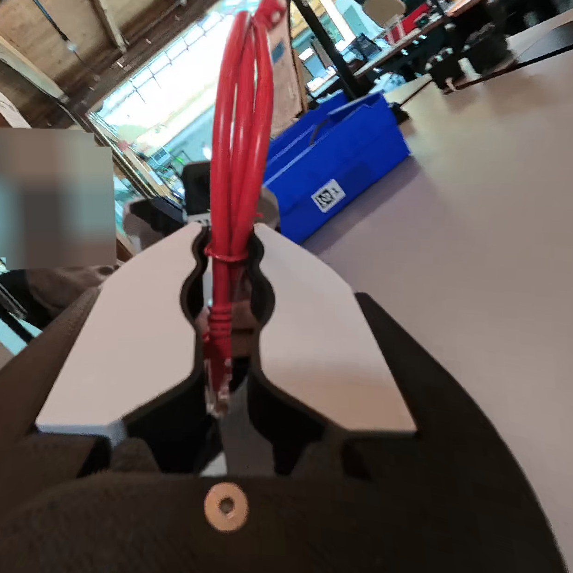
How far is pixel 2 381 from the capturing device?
6.6 cm

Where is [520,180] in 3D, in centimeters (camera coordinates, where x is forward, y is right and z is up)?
(33.8, 18.9, 9.2)

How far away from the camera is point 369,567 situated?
0.05m

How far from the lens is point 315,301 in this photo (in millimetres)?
97

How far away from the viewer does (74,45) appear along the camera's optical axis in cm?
421.8

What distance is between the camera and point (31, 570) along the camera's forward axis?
44 millimetres

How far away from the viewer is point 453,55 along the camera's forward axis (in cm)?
70.6

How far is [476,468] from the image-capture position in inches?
2.70

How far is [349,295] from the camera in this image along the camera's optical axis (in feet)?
0.33

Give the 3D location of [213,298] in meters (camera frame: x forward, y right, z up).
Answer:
(0.131, -0.027, -0.003)

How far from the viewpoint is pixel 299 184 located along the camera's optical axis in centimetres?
51.8

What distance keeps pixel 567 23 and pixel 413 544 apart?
0.78 m

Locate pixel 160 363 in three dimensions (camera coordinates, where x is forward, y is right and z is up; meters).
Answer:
(0.075, -0.026, -0.015)

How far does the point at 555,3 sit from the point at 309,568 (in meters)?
2.87
